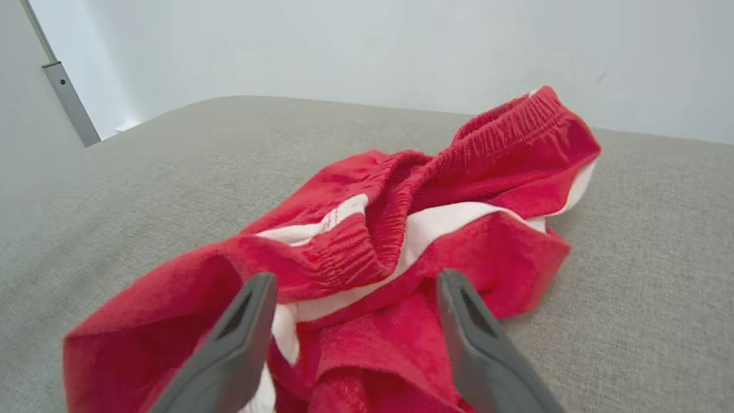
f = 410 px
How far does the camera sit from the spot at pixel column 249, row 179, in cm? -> Looks like 33.3 cm.
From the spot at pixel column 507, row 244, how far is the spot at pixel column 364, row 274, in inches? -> Straight line: 2.5 in.
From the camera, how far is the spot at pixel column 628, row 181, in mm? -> 275 mm from the camera.
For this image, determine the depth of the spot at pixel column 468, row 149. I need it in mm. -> Depth: 199 mm.
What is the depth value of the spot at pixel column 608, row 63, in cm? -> That's 50.2 cm.
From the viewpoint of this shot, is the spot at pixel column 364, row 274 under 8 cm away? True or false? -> false
